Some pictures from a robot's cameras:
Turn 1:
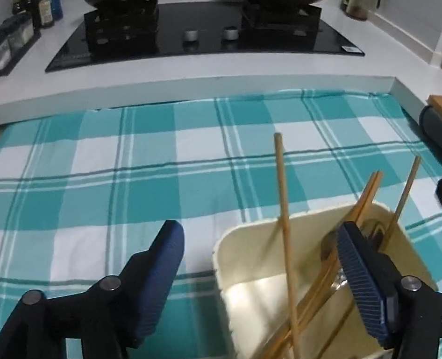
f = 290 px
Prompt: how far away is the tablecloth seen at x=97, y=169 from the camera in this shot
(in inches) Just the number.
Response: 16.2

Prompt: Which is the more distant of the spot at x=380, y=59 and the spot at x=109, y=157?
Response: spot at x=380, y=59

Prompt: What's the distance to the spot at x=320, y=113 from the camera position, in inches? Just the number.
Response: 20.4

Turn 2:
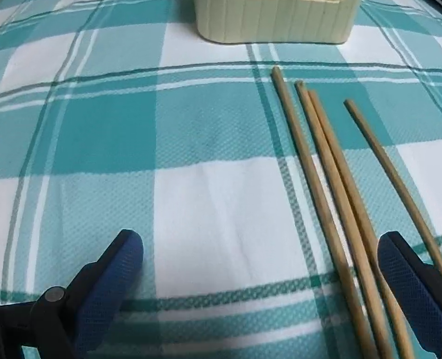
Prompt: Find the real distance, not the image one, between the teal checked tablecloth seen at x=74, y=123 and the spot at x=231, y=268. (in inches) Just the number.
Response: 5.8

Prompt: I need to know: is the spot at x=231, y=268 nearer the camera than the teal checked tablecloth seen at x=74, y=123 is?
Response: Yes

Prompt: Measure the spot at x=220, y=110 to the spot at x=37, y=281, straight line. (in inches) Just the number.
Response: 6.3

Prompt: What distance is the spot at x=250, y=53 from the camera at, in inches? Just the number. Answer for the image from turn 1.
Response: 22.3

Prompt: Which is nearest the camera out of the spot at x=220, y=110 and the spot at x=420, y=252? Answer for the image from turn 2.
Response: spot at x=420, y=252

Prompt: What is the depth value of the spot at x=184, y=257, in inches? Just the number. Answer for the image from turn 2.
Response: 5.6

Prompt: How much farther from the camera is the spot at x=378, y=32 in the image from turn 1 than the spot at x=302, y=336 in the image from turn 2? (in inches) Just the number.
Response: 25.5

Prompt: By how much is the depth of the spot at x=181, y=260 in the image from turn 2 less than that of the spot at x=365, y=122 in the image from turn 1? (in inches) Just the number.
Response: 14.4

